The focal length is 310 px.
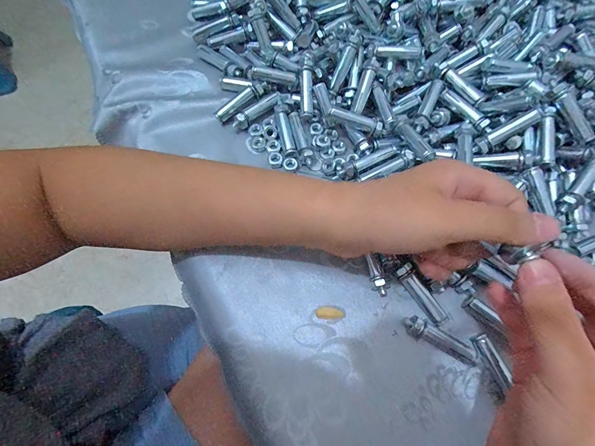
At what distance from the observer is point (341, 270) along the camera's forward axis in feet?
0.80

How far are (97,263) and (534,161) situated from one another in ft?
3.63

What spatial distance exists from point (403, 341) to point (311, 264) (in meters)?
0.09

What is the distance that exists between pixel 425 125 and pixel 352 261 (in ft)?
0.45

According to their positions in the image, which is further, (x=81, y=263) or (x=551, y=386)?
(x=81, y=263)

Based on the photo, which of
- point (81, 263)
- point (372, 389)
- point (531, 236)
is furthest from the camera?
point (81, 263)

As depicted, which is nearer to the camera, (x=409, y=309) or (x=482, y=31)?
(x=409, y=309)

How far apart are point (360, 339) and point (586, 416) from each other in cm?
12.7

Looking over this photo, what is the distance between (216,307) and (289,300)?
2.26 inches

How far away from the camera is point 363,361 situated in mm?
222

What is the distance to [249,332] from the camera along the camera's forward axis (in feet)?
0.75

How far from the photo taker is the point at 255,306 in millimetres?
235

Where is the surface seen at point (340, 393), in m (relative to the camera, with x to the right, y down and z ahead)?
(0.030, 0.119, 0.214)

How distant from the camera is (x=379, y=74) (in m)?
0.28

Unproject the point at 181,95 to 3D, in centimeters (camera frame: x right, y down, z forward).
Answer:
(-11.2, -12.2, 29.6)

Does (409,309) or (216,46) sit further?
(216,46)

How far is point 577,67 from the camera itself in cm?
27.1

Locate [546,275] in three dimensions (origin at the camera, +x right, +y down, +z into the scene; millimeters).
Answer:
(118, 25, 146)

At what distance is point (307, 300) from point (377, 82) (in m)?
0.21

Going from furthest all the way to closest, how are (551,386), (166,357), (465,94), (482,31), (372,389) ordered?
(166,357) > (482,31) > (465,94) > (372,389) > (551,386)

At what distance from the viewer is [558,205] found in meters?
0.24

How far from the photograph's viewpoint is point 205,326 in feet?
0.81

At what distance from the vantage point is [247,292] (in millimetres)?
238
